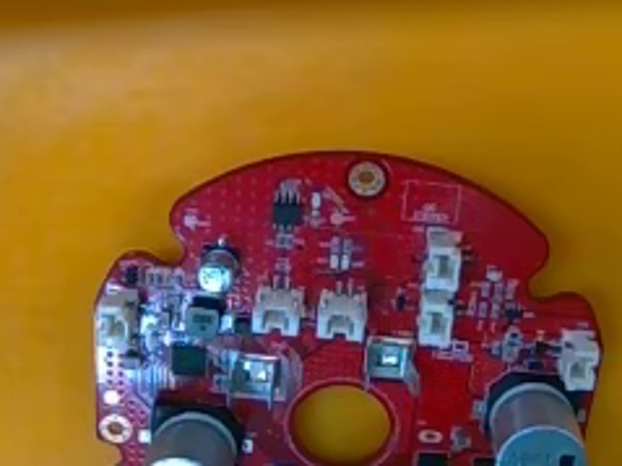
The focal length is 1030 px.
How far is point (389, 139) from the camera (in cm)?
18.8
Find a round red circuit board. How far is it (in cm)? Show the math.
Location: (297, 243)
Edges: (97, 365), (597, 365)
Apparent size = 597 - 97 = 500 px
Real size ≈ 9.2 cm
Depth = focal length * real size / apparent size = 1030 * 9.2 / 500 = 19.0 cm
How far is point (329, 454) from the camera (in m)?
0.199
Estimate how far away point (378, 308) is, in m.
0.185
